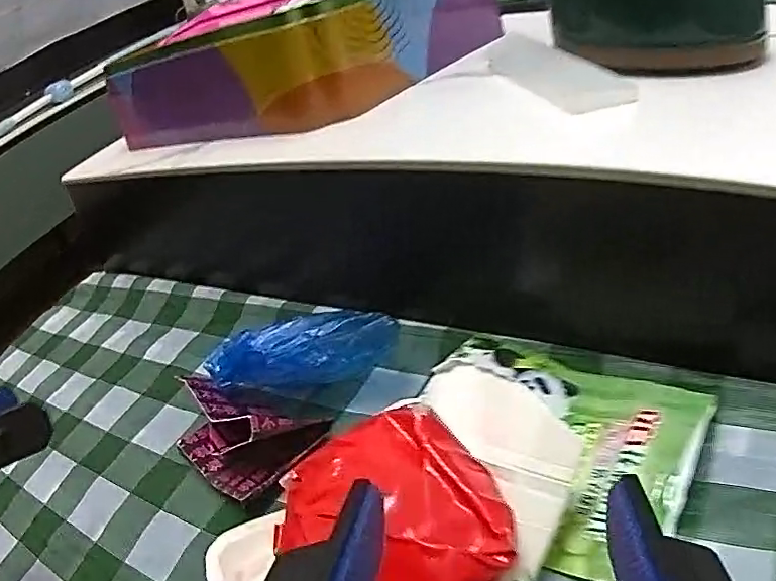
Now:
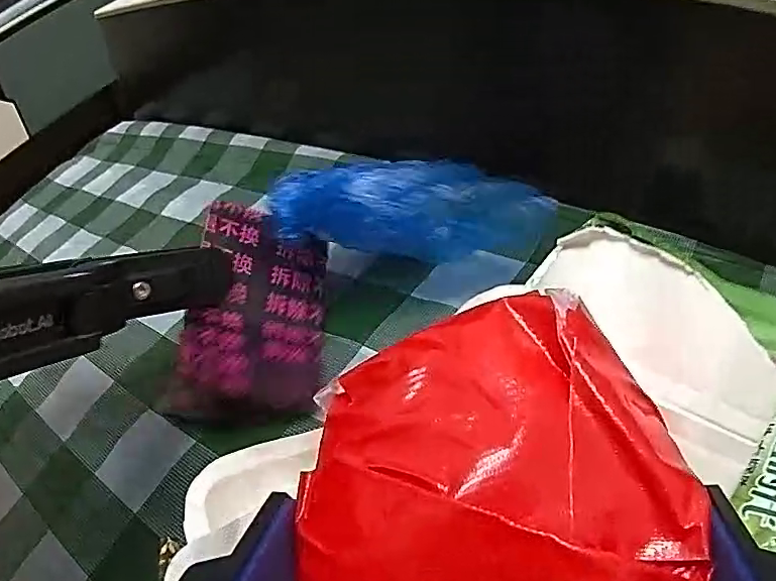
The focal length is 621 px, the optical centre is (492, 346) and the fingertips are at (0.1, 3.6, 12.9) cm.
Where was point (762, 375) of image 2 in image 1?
[565, 439]
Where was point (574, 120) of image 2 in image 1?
[451, 264]
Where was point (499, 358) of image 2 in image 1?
[383, 447]
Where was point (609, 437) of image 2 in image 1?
[449, 486]
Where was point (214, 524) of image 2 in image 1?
[227, 573]
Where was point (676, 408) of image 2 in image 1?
[505, 465]
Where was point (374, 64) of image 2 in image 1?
[299, 230]
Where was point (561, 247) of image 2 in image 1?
[435, 372]
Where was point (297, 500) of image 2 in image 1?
[277, 544]
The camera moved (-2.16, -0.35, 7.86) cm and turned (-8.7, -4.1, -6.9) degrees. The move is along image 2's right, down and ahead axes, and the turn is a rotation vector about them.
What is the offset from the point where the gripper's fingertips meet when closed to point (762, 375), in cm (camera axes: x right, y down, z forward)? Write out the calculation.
In image 1: (565, 439)
Lens distortion: too large to triangulate
Depth ≈ 12.6 cm
Right of the camera ≈ 5.9 cm
Down from the camera ≈ 0.6 cm
From the fingertips = (right, down, depth) - fingertips = (5.9, 0.6, 12.6) - (0.1, 3.6, 12.9) = (5.8, -3.0, -0.3) cm
Between the fingers? no
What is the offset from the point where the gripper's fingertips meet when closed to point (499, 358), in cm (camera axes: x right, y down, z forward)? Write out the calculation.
In image 1: (383, 447)
Lens distortion: small
Corrected for the turn = (383, 447) rotated by (8.7, 4.1, 6.9) degrees = (424, 341)
Disparity in x = 424 - 499 = -75 px
Pixels from centre = 424 - 492 = -68 px
Depth = (focal length × move right - pixels from centre × move ahead) / disparity = (621 × (-2.16) - (-68) × 7.86) / (-75) = (-1341.36 - (-534.48)) / (-75) = -806.88 / (-75) = 10.8 cm
Right of the camera = (x - centre x) × depth / focal length = (499 - 492) × 10.8 / 621 = 0.1 cm
Down from the camera = (y - centre y) × depth / focal length = (358 - 346) × 10.8 / 621 = 0.2 cm
From the fingertips = (right, down, depth) - fingertips = (0.1, 0.2, 10.8) - (0.1, 3.6, 12.9) = (0.0, -3.4, -2.1) cm
Between the fingers? no
